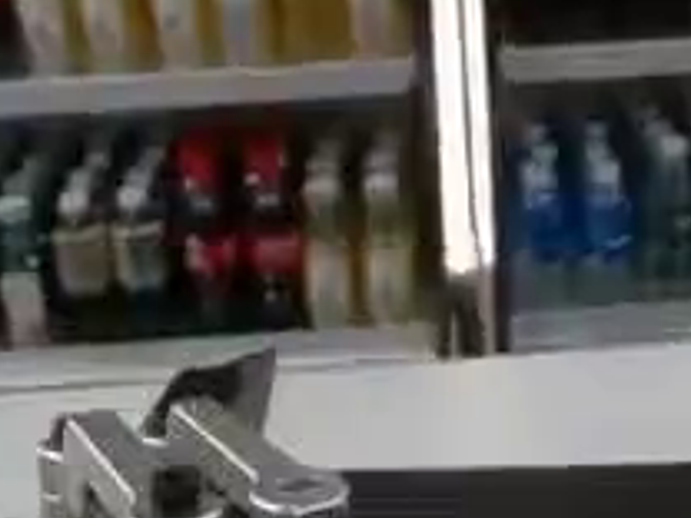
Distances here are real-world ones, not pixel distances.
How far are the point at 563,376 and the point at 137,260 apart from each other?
2.941 ft

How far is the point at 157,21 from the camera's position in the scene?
123.3cm

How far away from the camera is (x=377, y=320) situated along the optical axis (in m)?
1.35

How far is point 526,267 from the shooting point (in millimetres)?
1298

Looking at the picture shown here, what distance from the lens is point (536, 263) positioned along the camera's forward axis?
4.256 feet

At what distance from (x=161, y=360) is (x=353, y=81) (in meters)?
0.41

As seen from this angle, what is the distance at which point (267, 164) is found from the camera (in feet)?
4.28

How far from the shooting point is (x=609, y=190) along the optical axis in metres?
1.27

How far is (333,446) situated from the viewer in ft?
1.56

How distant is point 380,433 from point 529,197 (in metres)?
0.82

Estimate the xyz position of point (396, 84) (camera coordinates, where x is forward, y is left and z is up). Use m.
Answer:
(1.225, -0.060, 0.196)

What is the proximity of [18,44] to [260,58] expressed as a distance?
10.91 inches

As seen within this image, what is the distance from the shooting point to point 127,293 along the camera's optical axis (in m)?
1.36

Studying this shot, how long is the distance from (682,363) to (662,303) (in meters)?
0.84

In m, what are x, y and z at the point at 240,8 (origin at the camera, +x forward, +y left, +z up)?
(1.219, 0.114, 0.279)

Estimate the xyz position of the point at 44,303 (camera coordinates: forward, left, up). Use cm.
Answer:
(136.9, 35.2, -4.9)

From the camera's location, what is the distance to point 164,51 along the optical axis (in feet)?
4.11
